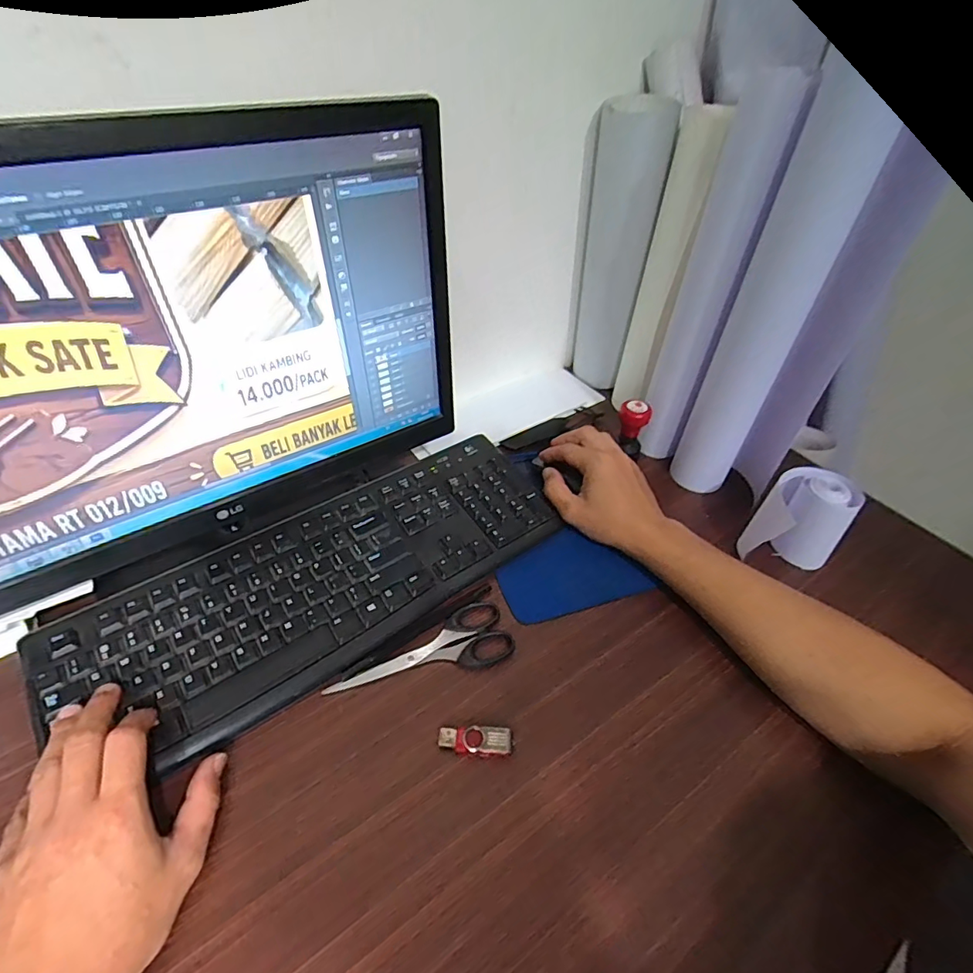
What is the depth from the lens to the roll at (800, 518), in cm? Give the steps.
Opposite edges: (804, 466), (743, 560)
True size parallel to the image plane ~ 10.7 cm
Apparent size = sqrt((804 - 743)**2 + (560 - 466)**2) = 112 px
Focal length ~ 510 px
Depth = focal length * true size / apparent size = 510 * 10.7 / 112 = 48.7 cm
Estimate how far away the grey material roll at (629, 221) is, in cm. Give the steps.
Opposite edges: (642, 94), (573, 374)
True size parallel to the image plane ~ 34.6 cm
Apparent size = sqrt((642 - 573)**2 + (374 - 94)**2) = 288 px
Depth = focal length * true size / apparent size = 510 * 34.6 / 288 = 61.3 cm
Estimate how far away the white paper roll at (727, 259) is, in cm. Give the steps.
Opposite edges: (786, 68), (647, 453)
True size parallel to the image plane ~ 39.4 cm
Apparent size = sqrt((786 - 647)**2 + (453 - 68)**2) = 409 px
Depth = focal length * true size / apparent size = 510 * 39.4 / 409 = 49.1 cm
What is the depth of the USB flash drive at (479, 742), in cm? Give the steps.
Opposite edges: (437, 739), (513, 742)
True size parallel to the image plane ~ 5.5 cm
Apparent size = sqrt((513 - 437)**2 + (742 - 739)**2) = 76 px
Depth = focal length * true size / apparent size = 510 * 5.5 / 76 = 36.9 cm
